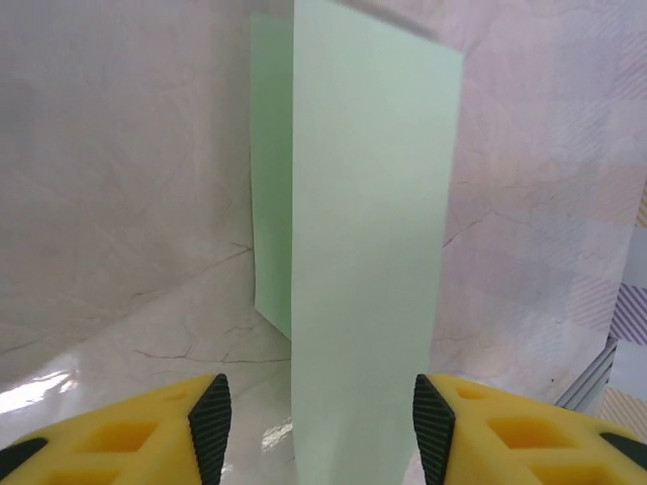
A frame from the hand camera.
> Tell me how much more distant the paper @ (369, 253) is than point (296, 59).
3.8 centimetres
> I'm trying to figure out how much farther back point (302, 204) is than point (71, 390). Any idea?
3.3 centimetres
> Find the depth of point (543, 389).
39.9 centimetres
